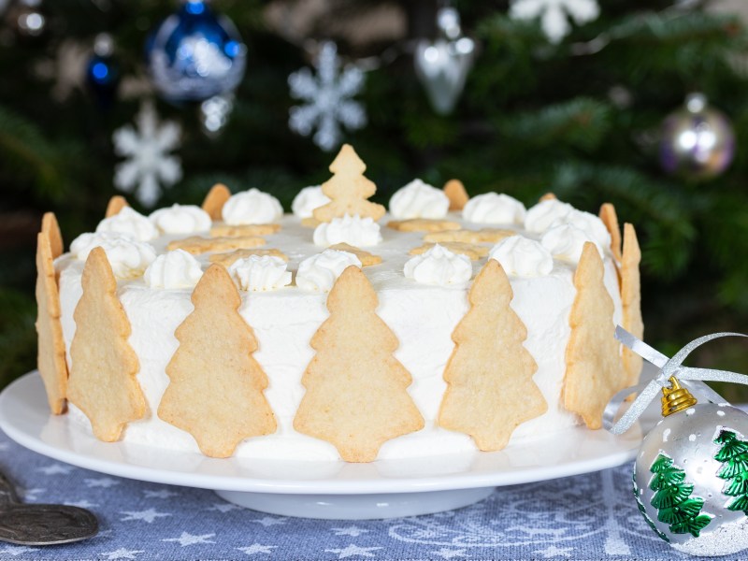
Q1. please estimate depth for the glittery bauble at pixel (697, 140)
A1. About 1.109 metres.

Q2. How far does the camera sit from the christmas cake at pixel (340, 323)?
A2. About 0.769 metres.

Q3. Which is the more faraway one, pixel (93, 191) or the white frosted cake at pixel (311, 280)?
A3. Pixel (93, 191).

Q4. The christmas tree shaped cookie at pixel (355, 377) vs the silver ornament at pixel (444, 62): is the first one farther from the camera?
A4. No.

